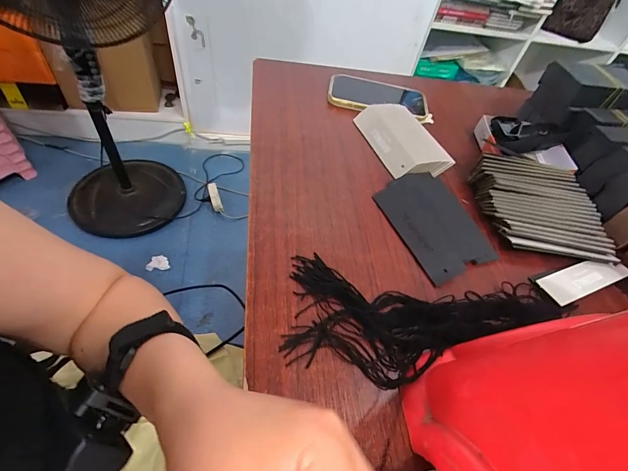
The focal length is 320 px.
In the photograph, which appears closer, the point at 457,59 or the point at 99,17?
the point at 99,17

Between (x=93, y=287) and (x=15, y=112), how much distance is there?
5.362 feet

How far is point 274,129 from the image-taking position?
0.426m

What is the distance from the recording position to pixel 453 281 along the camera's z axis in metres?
0.320

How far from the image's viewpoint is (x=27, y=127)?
1.368m

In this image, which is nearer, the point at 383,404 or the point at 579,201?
the point at 383,404

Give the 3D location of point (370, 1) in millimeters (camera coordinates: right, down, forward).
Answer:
(147, -608, 838)

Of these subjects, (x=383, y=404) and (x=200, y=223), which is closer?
(x=383, y=404)

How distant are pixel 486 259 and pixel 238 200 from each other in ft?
3.828

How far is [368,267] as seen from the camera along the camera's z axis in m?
0.320

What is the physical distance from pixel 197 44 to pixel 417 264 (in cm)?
132.7

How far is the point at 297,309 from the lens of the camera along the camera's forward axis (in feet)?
0.924

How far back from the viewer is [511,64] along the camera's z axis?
1338mm

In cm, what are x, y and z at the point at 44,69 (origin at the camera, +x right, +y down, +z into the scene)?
(-100.1, -61.5, 119.9)

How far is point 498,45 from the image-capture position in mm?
1263

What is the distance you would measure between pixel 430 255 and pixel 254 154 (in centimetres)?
23.6

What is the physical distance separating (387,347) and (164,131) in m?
1.525

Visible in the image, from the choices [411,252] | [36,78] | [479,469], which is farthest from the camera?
[36,78]

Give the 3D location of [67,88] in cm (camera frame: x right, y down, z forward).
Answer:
(-100.3, -59.8, 131.5)

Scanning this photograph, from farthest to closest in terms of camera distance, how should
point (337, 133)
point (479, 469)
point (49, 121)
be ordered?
1. point (49, 121)
2. point (337, 133)
3. point (479, 469)

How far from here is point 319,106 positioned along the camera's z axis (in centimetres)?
47.7

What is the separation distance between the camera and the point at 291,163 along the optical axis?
1.294ft

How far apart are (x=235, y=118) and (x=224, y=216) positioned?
1.485 feet
